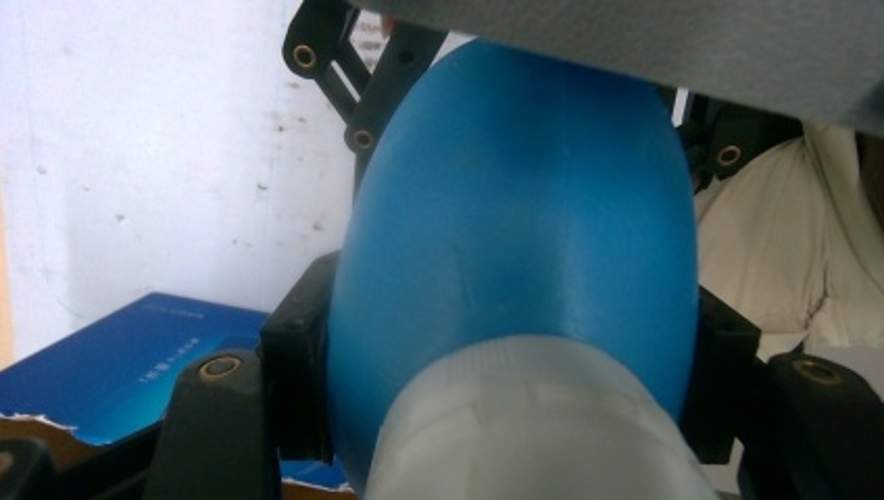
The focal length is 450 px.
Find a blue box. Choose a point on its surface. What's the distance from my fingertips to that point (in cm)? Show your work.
Where the fingertips would meet: at (481, 280), depth ≈ 11.4 cm
Blue box: at (134, 361), depth ≈ 27.9 cm
Forward = object depth - fingertip depth = 27.9 - 11.4 = 16.5 cm
Right of the fingertips ≈ -20.1 cm
Down from the fingertips ≈ 6.2 cm
Total distance = √(forward² + right² + down²) = √(16.5² + (-20.1)² + 6.2²) = 26.7 cm
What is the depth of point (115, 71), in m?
0.32
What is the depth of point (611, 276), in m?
0.07
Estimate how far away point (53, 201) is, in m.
0.35
